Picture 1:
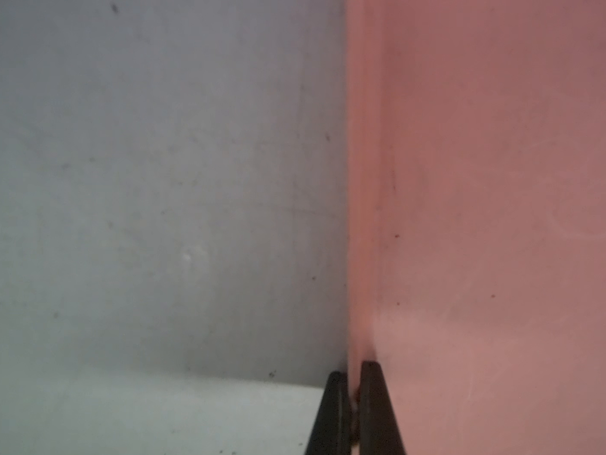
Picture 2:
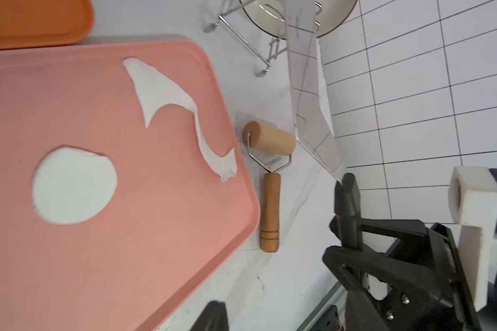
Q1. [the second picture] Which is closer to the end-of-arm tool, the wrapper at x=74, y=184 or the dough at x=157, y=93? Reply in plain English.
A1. Go with the wrapper.

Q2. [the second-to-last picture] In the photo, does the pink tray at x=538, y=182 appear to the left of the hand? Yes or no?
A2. no

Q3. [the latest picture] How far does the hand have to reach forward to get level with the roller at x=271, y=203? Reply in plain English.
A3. I'd say 31.4 cm.

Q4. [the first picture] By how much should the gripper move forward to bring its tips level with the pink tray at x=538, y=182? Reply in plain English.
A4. Around 1.1 cm to go.

